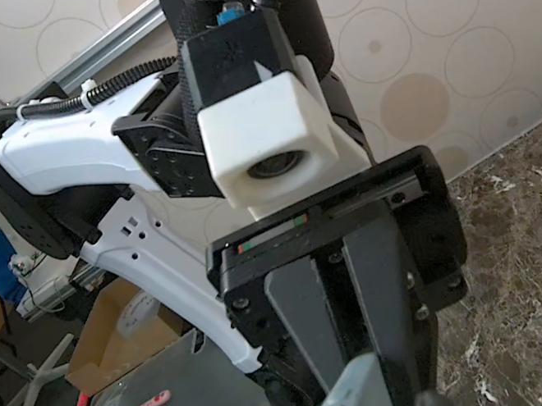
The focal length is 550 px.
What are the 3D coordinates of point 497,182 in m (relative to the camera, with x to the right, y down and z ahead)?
(0.306, -0.027, 0.711)

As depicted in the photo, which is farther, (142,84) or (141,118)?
(142,84)

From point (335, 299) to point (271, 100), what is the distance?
0.276 feet

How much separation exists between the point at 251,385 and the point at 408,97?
428 mm

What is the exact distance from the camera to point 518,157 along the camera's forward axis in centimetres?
71.3

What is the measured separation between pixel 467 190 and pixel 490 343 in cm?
23.0

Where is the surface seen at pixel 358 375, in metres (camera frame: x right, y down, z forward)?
(0.019, 0.032, 0.119)

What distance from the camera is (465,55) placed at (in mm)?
742

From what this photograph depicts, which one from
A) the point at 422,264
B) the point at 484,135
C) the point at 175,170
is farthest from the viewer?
the point at 484,135

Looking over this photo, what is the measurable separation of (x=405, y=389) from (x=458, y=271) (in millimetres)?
72

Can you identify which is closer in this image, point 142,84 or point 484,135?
point 142,84

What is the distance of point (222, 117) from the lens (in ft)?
0.526

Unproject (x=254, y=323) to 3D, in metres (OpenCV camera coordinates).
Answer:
(-0.005, 0.044, 0.238)

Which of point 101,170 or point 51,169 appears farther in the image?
point 51,169

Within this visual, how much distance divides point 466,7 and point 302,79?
64.0cm

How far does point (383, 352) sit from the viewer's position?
0.190 m

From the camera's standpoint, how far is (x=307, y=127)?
15.2cm

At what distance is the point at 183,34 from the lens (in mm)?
244

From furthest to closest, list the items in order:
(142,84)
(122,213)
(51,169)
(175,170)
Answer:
(122,213) > (51,169) > (142,84) > (175,170)

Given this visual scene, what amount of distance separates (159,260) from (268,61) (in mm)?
397

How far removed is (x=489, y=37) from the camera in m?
0.727

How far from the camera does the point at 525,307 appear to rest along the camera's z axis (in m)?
0.570

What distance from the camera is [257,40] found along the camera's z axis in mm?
166
